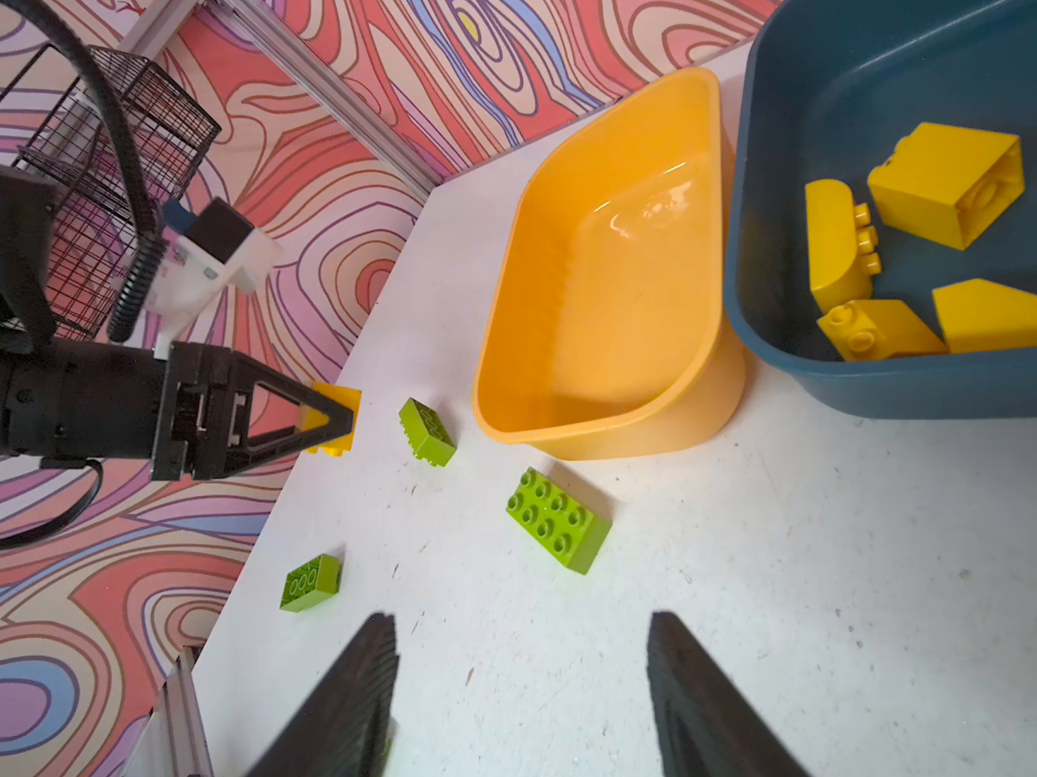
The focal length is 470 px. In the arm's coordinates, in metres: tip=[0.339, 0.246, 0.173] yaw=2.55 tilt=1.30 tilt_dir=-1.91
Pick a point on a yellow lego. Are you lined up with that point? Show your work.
Yellow lego: pixel (948, 182)
Going straight down, the gripper lands at: (781, 724)
Error right in the image ~ 0.142 m
Error up in the image ~ 0.159 m
Image right, in the arm's axes = (cos(yaw), sin(yaw)) = (cos(2.55), sin(2.55)) = (-0.830, 0.558)
Image up, in the arm's axes = (-sin(yaw), cos(yaw)) = (-0.558, -0.830)
Move = error right * image right + error up * image up = 0.142 * (-0.830, 0.558) + 0.159 * (-0.558, -0.830) = (-0.207, -0.053) m
Target = tip + move = (0.339, 0.246) + (-0.207, -0.053) = (0.132, 0.193) m
Length of the move = sqrt((-0.207)**2 + (-0.053)**2) = 0.214 m
Lined up (within 0.02 m)? 0.214 >= 0.02, so no
